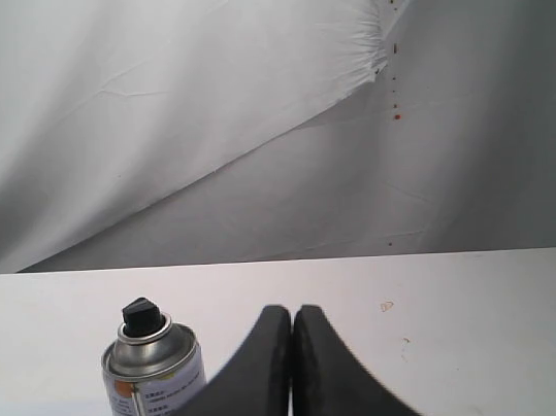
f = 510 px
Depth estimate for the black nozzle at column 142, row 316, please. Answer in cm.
Roughly 30.3cm
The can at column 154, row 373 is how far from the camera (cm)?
Roughly 28.9cm
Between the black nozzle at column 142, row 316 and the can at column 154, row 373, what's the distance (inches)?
Roughly 1.4in
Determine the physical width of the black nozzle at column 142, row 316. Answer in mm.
Roughly 21mm
